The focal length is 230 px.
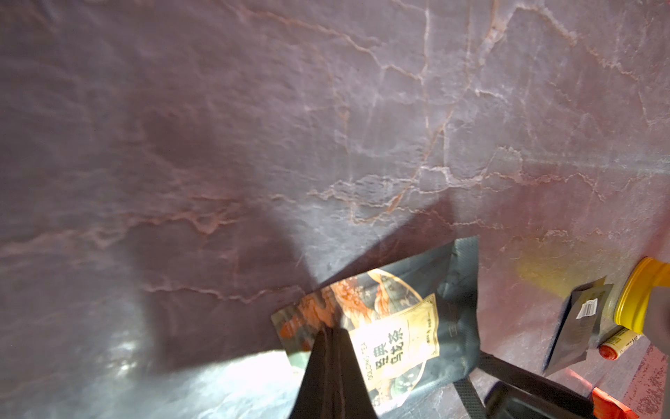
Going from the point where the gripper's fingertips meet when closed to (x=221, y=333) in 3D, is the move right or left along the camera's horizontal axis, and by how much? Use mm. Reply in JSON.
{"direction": "left", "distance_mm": 38}

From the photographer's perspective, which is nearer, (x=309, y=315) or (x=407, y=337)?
(x=309, y=315)

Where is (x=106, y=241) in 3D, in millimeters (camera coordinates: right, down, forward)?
(-59, 8, 61)

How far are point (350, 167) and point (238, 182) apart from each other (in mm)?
39

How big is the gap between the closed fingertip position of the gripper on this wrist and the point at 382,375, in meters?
0.037

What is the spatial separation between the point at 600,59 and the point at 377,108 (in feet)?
0.538

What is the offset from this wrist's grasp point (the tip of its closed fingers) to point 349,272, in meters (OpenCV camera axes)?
(0.007, -0.025, 0.003)

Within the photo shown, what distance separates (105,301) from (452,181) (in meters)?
0.134

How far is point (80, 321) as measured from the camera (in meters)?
0.063

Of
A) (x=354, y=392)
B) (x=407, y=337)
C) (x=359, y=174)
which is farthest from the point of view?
(x=407, y=337)

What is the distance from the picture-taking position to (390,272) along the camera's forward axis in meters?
0.104

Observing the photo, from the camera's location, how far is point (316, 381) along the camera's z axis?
0.067 m

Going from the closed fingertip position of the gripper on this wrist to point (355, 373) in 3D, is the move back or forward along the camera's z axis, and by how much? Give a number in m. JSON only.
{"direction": "back", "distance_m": 0.025}

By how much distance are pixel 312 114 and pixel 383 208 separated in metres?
0.045

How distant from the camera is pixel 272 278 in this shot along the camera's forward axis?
84 mm

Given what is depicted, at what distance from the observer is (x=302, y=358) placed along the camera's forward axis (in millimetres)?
94

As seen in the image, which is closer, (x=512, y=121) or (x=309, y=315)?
(x=309, y=315)

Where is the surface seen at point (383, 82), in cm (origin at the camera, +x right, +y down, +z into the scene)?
(1.8, -4.2, 8.4)

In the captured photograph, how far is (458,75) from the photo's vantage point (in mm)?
98

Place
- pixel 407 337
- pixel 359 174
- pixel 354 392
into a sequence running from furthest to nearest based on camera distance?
1. pixel 407 337
2. pixel 359 174
3. pixel 354 392

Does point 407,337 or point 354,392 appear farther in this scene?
point 407,337

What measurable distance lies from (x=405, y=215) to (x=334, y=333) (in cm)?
5.4

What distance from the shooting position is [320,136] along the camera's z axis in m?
0.079

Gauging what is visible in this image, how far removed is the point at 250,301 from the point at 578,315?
1.042 ft

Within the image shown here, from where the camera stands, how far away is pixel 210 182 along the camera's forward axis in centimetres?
6.8

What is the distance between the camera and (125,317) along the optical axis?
6.7 cm

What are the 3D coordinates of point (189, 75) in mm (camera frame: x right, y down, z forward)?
(-37, -32, 61)
